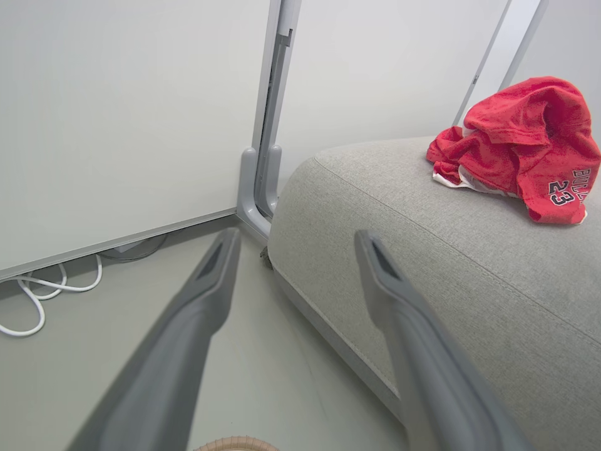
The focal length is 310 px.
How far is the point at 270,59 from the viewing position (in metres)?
0.633

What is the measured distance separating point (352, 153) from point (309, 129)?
1.177 feet

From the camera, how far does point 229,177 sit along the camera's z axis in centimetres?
73.1

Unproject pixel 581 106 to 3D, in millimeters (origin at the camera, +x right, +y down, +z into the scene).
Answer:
(334, -142, 336)

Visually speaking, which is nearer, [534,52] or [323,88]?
[323,88]

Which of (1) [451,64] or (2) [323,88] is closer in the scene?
(2) [323,88]

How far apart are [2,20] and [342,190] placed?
0.486 metres

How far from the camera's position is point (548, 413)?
0.271 meters

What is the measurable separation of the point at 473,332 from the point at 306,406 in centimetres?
31.0

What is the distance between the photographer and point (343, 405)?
0.507 metres

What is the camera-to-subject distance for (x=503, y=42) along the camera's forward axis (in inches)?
43.30

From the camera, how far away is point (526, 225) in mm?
363

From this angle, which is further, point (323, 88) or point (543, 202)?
point (323, 88)

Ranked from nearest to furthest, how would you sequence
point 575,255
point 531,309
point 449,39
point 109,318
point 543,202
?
point 531,309
point 575,255
point 543,202
point 109,318
point 449,39

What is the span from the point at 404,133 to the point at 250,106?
0.731 m

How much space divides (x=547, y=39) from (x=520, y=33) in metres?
0.094

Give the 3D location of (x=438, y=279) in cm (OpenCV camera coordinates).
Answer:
(15.6, 6.1, 34.1)

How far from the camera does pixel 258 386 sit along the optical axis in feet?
1.676

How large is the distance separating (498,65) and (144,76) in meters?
1.279

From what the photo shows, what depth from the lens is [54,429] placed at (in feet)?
1.342

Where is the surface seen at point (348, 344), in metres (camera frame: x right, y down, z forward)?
(0.074, 0.183, 0.469)

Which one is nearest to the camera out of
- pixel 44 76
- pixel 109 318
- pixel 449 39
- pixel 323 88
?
pixel 44 76

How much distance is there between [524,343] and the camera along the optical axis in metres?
0.285
